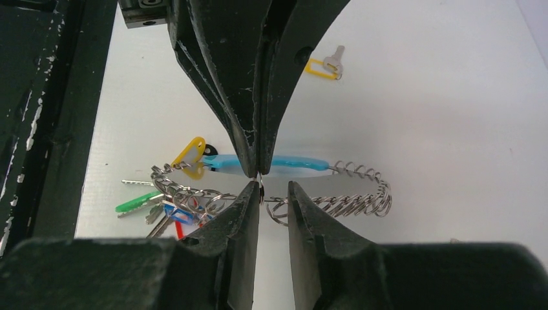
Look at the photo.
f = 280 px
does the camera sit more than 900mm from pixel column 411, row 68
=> No.
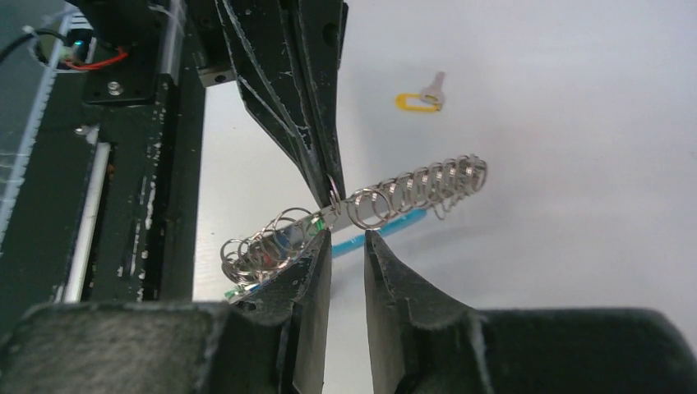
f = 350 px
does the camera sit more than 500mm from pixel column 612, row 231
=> No.
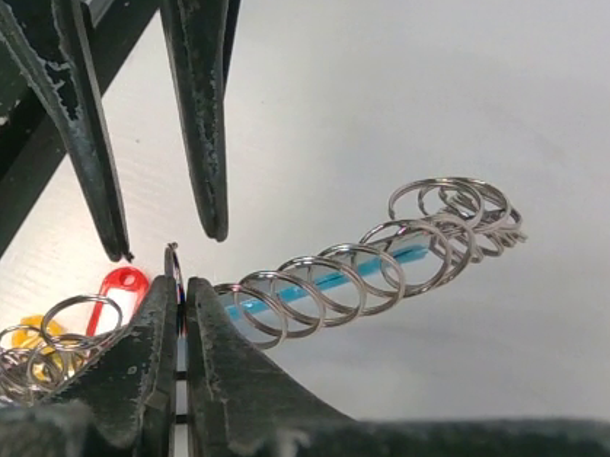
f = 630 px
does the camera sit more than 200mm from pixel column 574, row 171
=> Yes.
